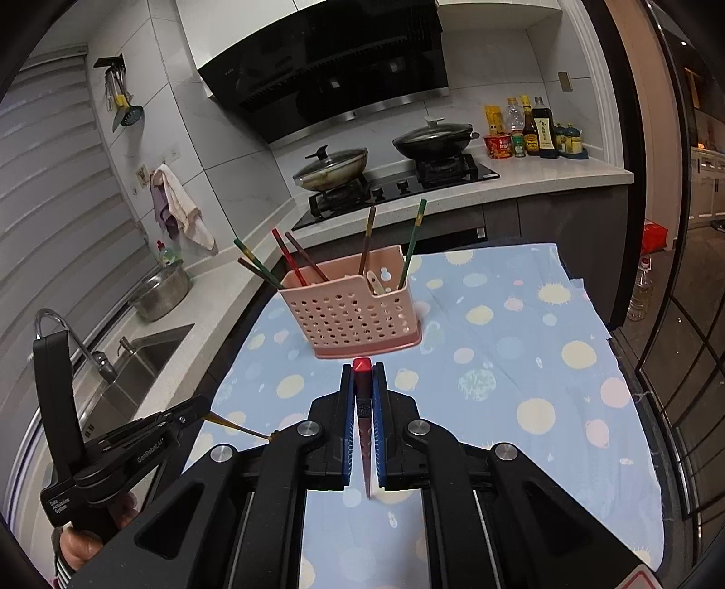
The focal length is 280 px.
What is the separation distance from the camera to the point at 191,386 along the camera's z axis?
18.67 inches

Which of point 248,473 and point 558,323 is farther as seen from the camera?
point 558,323

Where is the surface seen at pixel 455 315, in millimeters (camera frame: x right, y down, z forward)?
(153, 18, 457)

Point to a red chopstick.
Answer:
(360, 365)

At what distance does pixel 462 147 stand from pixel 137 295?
134.4 centimetres

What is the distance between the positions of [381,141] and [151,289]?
1170 millimetres

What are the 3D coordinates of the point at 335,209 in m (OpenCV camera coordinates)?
(-0.109, -0.359, 1.019)

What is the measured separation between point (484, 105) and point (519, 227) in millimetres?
730

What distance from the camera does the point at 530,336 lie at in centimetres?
36.2

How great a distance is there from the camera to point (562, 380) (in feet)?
0.94

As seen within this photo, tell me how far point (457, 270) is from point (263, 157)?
1.12 metres

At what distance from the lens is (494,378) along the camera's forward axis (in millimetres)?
335

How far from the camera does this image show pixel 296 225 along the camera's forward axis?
40.06 inches

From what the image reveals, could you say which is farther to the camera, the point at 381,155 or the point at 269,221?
the point at 381,155

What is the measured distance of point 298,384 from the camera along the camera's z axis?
443 mm

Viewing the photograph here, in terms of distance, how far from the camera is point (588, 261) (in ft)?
2.66

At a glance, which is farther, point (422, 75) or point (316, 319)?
point (422, 75)

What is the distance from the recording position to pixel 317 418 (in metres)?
0.09
